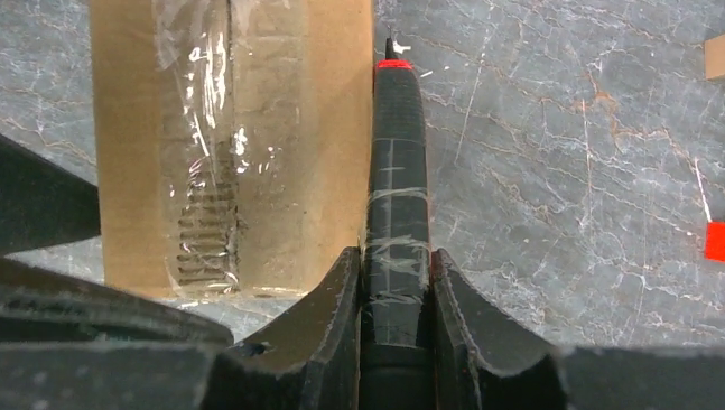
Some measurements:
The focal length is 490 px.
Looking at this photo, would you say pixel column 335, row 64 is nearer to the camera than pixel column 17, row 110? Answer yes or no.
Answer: yes
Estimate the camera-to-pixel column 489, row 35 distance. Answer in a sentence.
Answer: Seen from the camera, pixel column 489, row 35 lies at a depth of 0.294 m.
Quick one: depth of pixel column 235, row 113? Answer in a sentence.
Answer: Pixel column 235, row 113 appears at a camera distance of 0.170 m.
